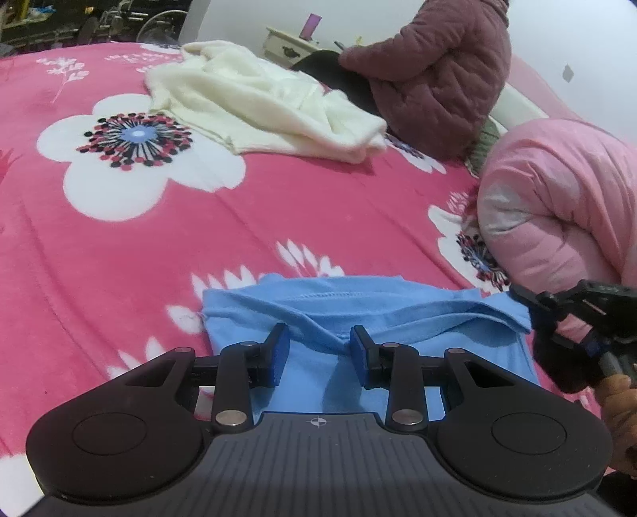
Q: what is distance of the spot at 140,98 to the camera
Measure in centimeters. Roughly is fine. Digits only.
A: 29
Q: Is the spot at 94,352 at less than 6 centimetres from the camera?
A: no
Q: Measure the straight-line distance from the spot at 140,98 to the spot at 182,185. Measure in centimeters. Roughly is fine. Digits only.
A: 20
Q: What's the camera depth reading for the spot at 182,185? Measure in centimeters. Roughly is fine. Digits only.
A: 22
